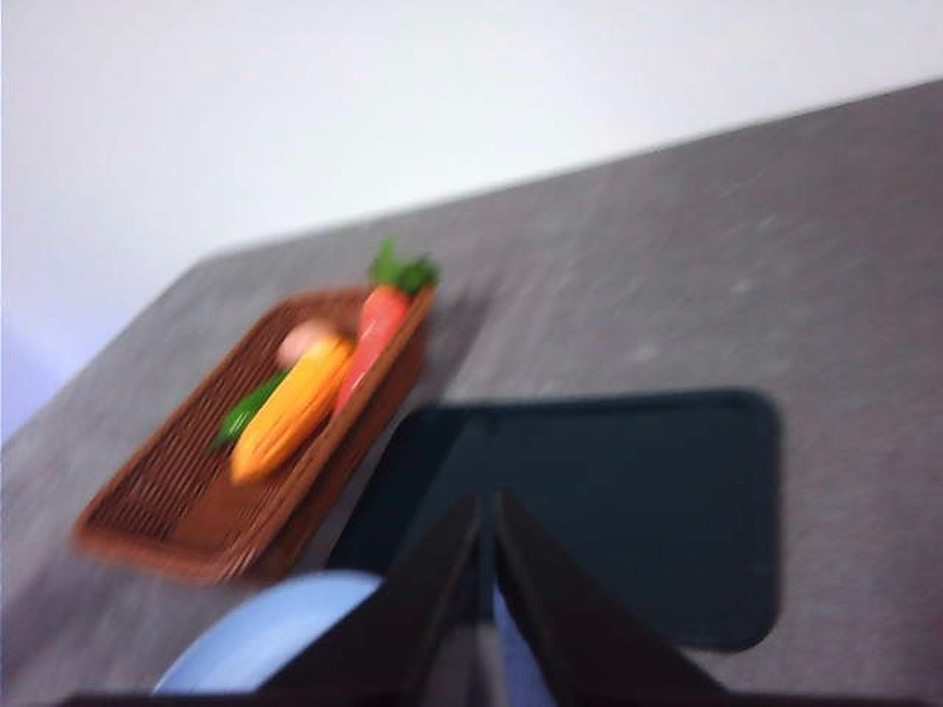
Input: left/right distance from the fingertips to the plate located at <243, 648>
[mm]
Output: 139mm to the left, more or less.
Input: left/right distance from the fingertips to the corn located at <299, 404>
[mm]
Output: 142mm to the left, more or less.
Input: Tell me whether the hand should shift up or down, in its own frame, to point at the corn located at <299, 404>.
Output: It's down in the gripper's frame.
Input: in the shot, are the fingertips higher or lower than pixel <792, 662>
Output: The fingertips are higher in the shot.
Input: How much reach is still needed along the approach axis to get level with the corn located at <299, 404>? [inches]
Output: Roughly 14.1in.
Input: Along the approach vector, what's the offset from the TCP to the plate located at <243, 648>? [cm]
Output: About 19.4cm, forward only.
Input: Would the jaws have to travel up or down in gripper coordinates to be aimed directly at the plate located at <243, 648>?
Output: The gripper should go down.
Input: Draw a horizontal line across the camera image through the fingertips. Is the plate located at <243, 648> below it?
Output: Yes.
